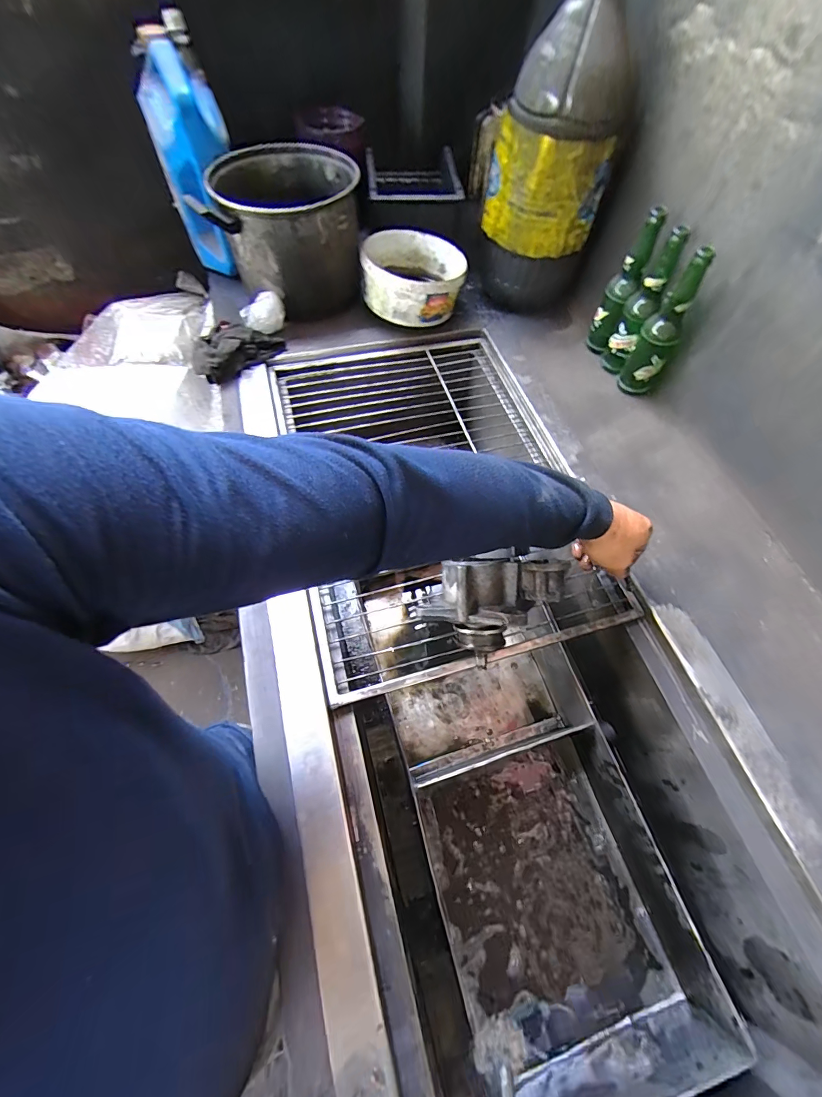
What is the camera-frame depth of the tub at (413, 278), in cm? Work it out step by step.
Opposite edges: (361, 272), (467, 272)
Real size parallel to the image plane ≈ 21.3 cm
Size in pixels = 467 - 361 = 106 px
Focal length ≈ 400 px
Depth = focal length · real size / size in pixels = 400 · 21.3 / 106 = 80.4 cm
